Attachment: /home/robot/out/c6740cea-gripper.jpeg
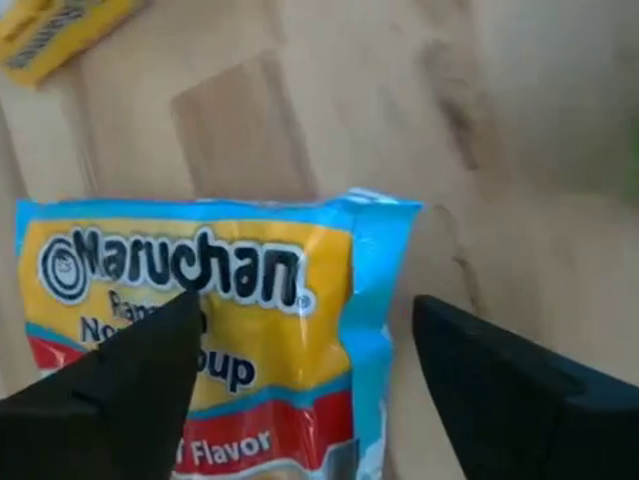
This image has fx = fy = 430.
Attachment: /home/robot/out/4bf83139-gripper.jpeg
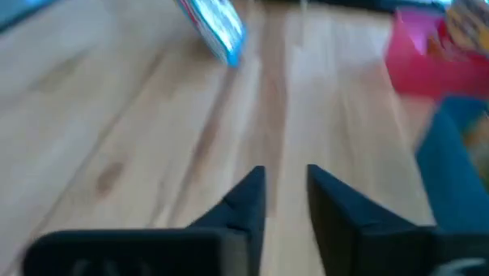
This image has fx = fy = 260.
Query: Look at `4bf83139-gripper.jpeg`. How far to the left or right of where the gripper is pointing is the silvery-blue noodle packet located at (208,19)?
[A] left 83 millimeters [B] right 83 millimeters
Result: [A]
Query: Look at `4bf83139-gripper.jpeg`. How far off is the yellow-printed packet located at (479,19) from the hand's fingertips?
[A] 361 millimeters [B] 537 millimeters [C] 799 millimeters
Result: [A]
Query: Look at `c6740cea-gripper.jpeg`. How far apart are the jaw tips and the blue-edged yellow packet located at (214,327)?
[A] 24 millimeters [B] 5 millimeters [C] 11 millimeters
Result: [A]
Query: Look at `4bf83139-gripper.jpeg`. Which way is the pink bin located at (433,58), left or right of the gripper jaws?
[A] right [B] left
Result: [A]
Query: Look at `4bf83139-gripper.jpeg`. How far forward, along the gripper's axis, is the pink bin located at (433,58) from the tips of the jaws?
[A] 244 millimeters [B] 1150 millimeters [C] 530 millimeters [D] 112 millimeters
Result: [A]
